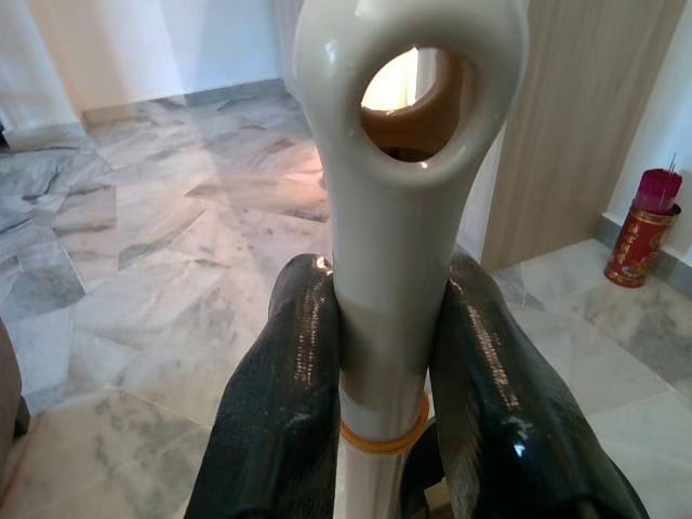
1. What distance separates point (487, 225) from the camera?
44.3 inches
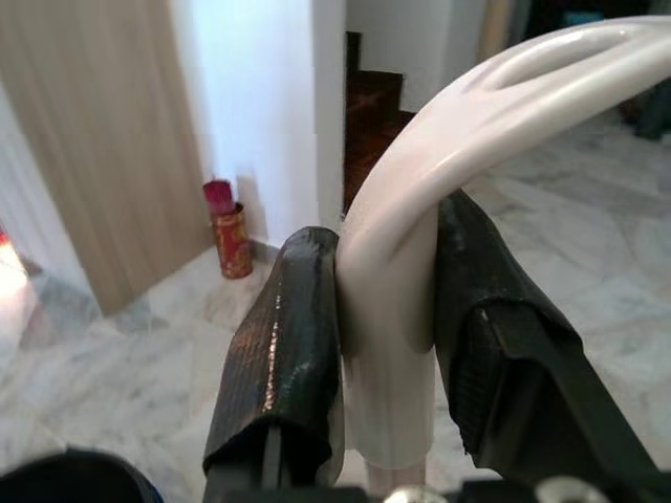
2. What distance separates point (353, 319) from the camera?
3.1 inches
